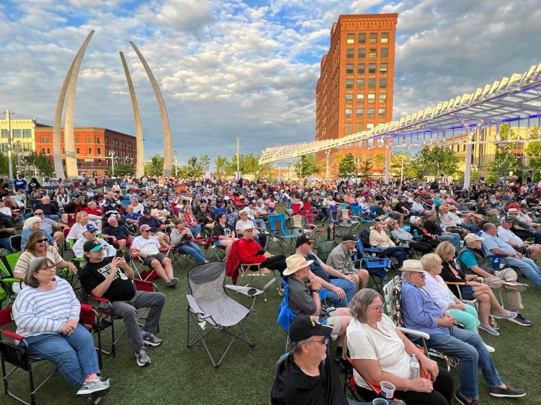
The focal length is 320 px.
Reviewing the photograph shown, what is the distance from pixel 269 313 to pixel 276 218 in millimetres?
4460

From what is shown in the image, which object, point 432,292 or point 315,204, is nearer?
point 432,292

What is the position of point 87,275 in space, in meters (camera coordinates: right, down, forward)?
(-2.11, 0.84, 3.69)

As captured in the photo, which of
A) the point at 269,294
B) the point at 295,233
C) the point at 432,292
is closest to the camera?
the point at 432,292

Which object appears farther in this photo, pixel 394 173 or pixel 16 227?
pixel 394 173

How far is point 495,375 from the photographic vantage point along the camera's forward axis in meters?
3.16

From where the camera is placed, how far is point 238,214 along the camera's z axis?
34.9ft

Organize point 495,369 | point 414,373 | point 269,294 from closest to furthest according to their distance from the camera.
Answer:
point 414,373 < point 495,369 < point 269,294

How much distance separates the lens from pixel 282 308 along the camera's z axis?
353 centimetres

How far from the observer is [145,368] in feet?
11.6

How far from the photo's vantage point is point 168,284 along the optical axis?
598 centimetres

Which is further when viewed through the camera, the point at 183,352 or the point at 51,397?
the point at 183,352

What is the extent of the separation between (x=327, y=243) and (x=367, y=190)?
48.2 ft

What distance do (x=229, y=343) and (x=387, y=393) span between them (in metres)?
2.36

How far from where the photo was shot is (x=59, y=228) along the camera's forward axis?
29.9 feet

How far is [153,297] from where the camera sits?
4.02m

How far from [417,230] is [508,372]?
467cm

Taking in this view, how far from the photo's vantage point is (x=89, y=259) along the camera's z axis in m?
3.72

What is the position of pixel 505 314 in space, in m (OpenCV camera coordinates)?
(3.46, 1.65, 4.71)

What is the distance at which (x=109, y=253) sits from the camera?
214 inches

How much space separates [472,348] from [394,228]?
15.0 ft

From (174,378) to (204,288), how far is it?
124 cm

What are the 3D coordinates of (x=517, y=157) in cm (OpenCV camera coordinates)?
(3690, -673, 4781)
